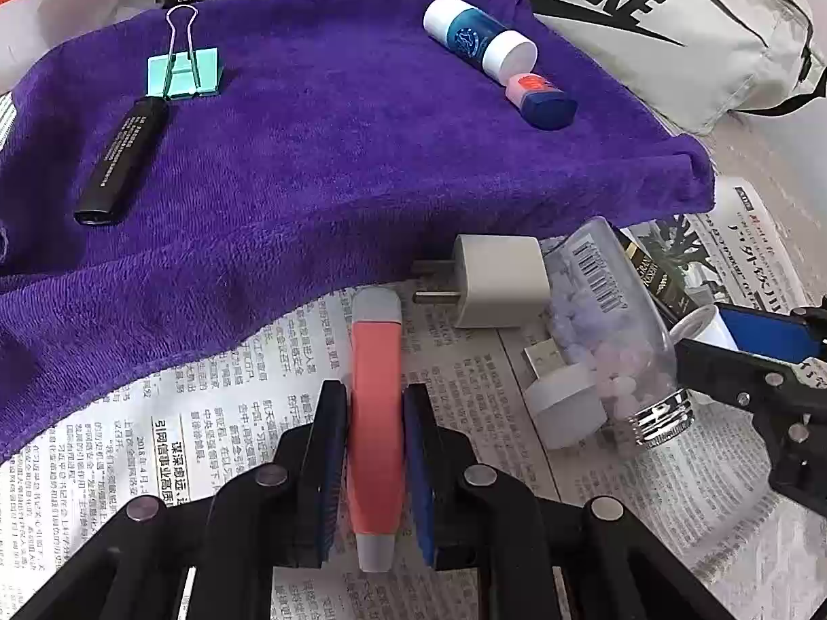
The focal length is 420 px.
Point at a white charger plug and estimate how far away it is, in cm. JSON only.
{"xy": [499, 281], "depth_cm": 12.7}
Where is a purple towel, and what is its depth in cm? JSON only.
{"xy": [312, 145], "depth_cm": 18.0}
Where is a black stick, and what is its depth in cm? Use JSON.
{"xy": [125, 162], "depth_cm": 15.2}
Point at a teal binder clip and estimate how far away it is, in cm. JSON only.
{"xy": [184, 72], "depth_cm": 18.7}
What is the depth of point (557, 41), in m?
0.23
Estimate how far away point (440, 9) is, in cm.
22.9
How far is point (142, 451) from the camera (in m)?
0.11
